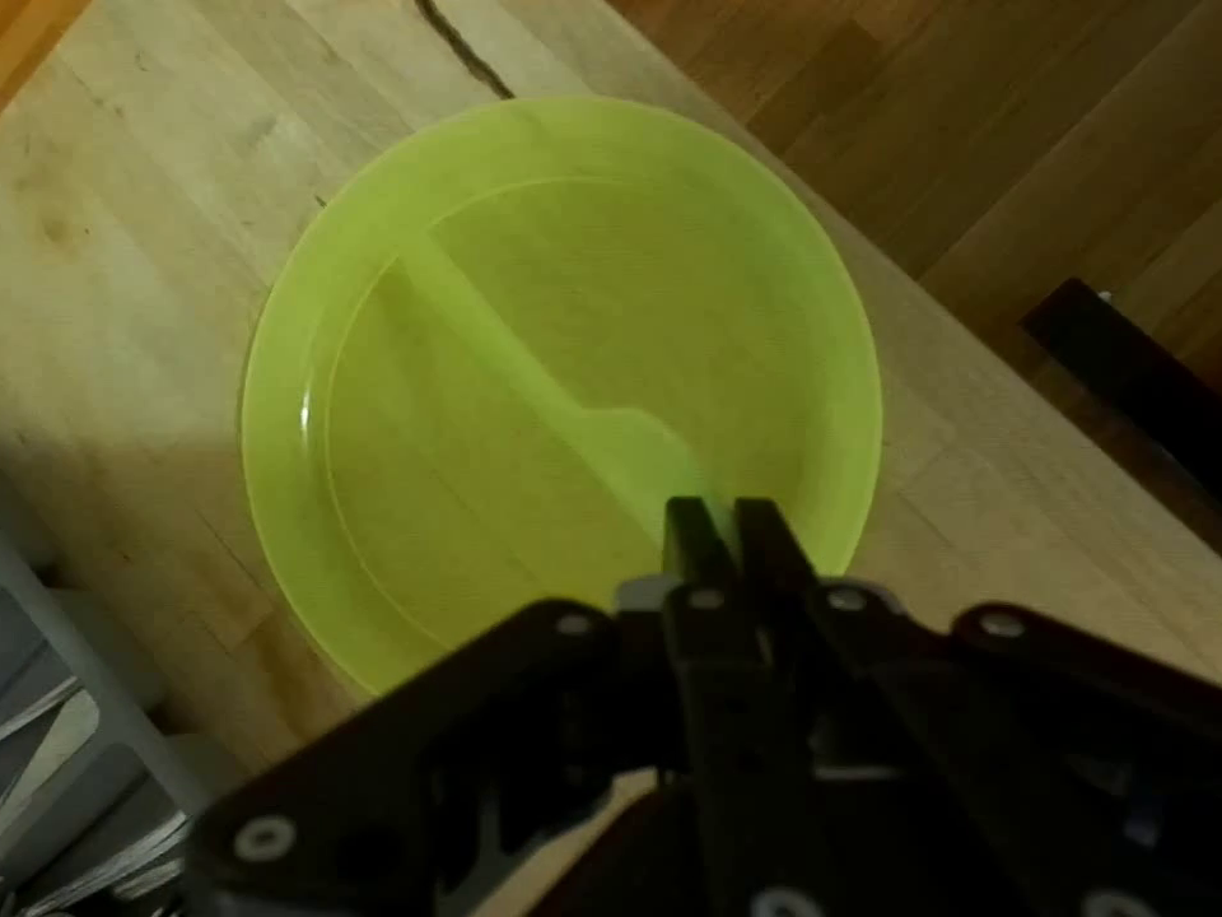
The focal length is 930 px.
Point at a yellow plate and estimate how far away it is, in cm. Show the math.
Pixel: (567, 329)
Edge pixels: (243, 449), (853, 289)
Apparent span = sqrt((853 - 243)^2 + (449 - 289)^2) = 631 px
Physical span: about 18.2 cm
Distance from the camera = focal length * physical span / apparent span = 930 * 18.2 / 631 = 26.8 cm
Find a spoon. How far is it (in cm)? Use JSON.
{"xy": [628, 447], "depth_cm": 27.4}
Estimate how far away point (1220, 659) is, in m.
0.238
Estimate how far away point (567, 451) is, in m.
0.279
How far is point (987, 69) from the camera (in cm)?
111.8
